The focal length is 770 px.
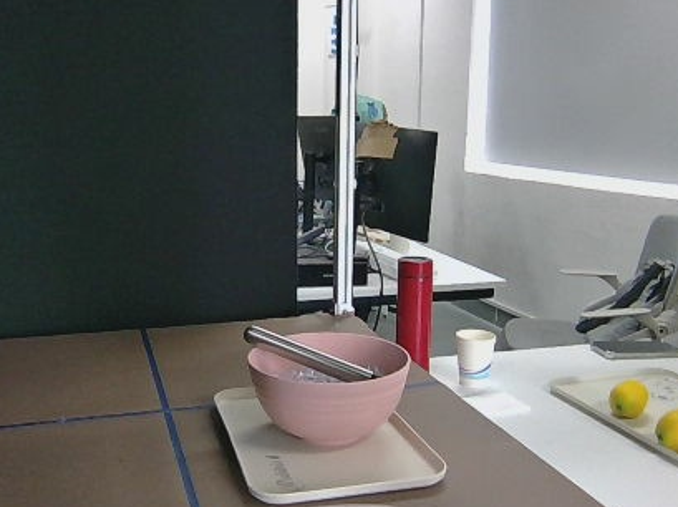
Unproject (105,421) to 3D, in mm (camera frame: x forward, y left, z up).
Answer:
(964, 300, -217)

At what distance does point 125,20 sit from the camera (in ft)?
4.23

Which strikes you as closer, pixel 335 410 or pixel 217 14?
pixel 335 410

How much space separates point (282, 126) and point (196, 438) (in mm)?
685

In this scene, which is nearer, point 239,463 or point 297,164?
point 239,463

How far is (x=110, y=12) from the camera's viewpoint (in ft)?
4.19

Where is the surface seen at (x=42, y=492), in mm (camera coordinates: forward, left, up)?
(777, 310, -251)

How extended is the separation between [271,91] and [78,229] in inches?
16.80

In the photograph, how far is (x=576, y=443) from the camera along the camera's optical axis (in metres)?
1.18

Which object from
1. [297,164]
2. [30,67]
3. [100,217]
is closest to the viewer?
[30,67]

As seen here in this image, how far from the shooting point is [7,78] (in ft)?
4.08

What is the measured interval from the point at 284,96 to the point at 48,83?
0.41 m

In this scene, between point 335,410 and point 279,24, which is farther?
point 279,24

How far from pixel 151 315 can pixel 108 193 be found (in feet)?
0.78

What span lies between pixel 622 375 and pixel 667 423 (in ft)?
1.04

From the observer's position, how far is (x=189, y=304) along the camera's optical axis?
1417 mm

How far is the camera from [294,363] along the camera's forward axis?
966 millimetres

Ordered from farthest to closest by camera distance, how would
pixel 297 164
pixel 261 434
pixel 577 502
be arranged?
pixel 297 164 → pixel 261 434 → pixel 577 502

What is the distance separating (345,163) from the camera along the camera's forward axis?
4.620 feet

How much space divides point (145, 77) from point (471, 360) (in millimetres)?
770

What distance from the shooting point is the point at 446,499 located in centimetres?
79.6

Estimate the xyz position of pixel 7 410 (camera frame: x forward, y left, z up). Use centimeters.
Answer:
(99.1, 44.2, -20.9)

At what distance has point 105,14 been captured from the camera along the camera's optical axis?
4.186 feet
